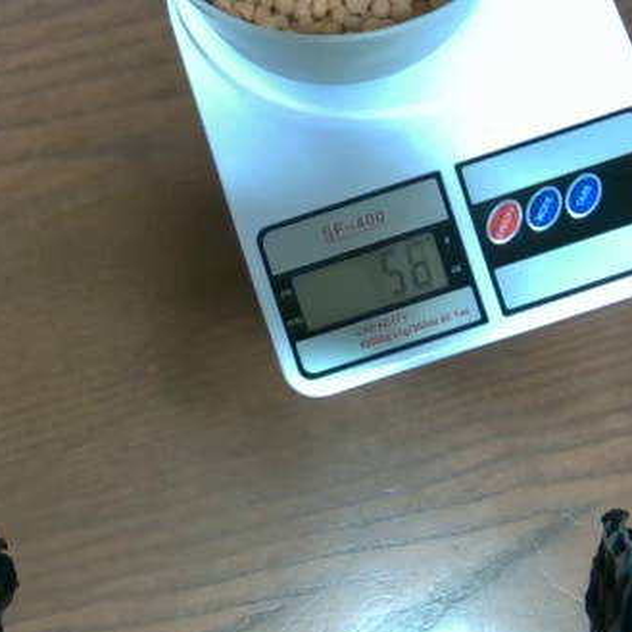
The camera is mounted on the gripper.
Sliding the camera sideways to centre the white scale seen at (458, 194), which way should it move, right or left?
=> Right
Is the white scale seen at (458, 194) farther from the left or right edge of the photo?
=> Left
